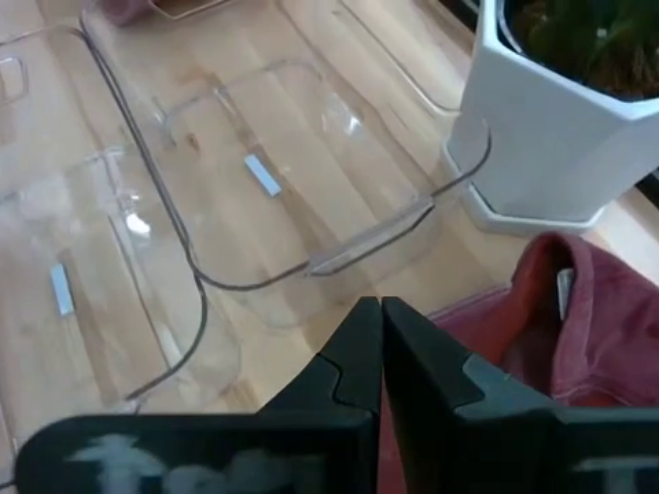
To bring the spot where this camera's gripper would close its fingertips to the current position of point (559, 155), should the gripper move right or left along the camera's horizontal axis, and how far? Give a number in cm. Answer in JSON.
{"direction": "right", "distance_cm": 10.9}

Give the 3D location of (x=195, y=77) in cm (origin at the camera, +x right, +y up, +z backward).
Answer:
(-12.2, 15.5, -41.2)

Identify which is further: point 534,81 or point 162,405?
point 162,405

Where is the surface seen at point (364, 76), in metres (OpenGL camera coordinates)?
(0.032, 0.153, -0.399)

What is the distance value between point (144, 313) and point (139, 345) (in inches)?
0.87

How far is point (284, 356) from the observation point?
0.292m

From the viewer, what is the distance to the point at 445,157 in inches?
13.46

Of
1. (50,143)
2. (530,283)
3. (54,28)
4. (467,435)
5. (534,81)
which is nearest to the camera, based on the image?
(467,435)

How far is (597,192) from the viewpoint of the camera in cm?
26.2

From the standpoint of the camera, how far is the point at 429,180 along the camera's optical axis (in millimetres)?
345

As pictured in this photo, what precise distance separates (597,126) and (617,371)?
0.479ft

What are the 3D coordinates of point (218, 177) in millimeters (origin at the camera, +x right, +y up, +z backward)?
(-88, 55, -360)

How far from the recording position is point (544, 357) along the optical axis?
26.9 centimetres

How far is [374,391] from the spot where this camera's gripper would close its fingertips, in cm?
4.6

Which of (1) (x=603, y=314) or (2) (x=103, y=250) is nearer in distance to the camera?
(1) (x=603, y=314)

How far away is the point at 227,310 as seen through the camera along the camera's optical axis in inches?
12.15

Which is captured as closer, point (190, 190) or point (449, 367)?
point (449, 367)

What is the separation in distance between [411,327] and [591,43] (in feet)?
0.661

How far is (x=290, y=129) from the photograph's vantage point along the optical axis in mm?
377

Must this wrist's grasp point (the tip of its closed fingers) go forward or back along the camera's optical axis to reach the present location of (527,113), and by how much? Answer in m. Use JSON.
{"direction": "forward", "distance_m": 0.114}

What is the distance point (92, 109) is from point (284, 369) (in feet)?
0.969

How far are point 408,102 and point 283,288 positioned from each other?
0.196m

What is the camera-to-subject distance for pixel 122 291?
0.321 meters

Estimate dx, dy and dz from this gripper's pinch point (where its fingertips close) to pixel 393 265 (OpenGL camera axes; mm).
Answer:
(31, 5, -207)

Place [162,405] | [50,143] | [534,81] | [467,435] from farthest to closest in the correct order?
1. [50,143]
2. [162,405]
3. [534,81]
4. [467,435]

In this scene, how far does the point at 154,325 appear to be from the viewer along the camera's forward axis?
0.308 metres

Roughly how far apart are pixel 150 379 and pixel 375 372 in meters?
0.263
